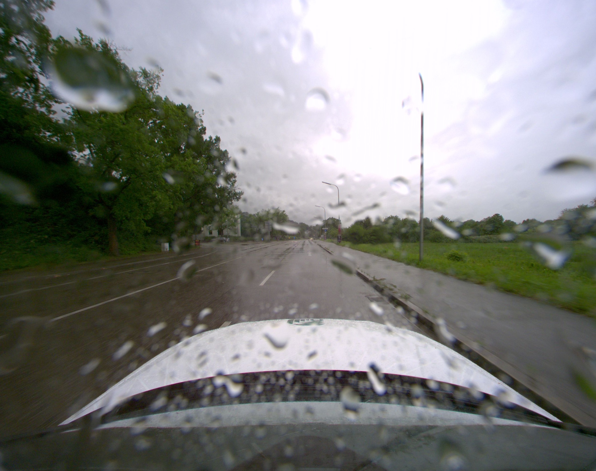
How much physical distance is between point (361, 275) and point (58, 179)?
37758 mm

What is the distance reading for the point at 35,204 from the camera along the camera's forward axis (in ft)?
64.0

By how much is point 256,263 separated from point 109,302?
7623mm

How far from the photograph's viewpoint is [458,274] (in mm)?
6552

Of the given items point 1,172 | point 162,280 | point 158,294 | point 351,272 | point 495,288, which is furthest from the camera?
point 1,172

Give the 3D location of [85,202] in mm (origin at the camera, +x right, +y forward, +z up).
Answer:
(-19111, 19630, 2789)

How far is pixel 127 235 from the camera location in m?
20.9

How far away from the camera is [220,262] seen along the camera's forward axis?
43.6ft

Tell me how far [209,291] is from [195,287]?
96 cm

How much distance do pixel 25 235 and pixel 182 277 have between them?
557 inches

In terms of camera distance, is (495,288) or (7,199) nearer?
(495,288)

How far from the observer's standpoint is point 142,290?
6.53 metres

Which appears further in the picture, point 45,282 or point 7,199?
point 7,199

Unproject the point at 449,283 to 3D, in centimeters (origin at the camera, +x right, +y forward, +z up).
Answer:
(380, 573, -126)

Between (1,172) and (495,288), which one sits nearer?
(495,288)

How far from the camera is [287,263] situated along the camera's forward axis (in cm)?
1211

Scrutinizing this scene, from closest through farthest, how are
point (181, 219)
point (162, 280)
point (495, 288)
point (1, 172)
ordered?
point (495, 288) < point (162, 280) < point (1, 172) < point (181, 219)

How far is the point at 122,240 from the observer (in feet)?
66.4

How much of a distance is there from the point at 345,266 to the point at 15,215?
2077cm

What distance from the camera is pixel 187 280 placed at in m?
7.89

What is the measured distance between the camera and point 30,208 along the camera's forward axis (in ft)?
60.8

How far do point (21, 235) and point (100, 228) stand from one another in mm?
5385

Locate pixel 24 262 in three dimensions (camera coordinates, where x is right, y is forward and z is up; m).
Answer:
(-14.56, 11.68, -1.46)
